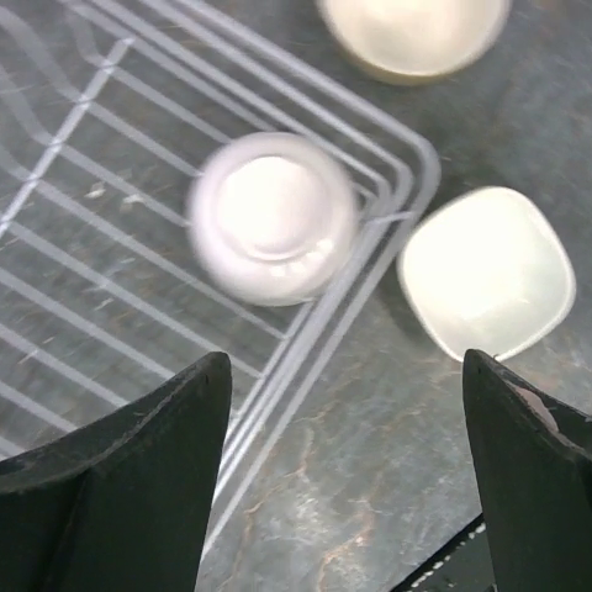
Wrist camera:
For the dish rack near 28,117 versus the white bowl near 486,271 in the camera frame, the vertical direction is up.
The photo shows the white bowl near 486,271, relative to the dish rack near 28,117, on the right.
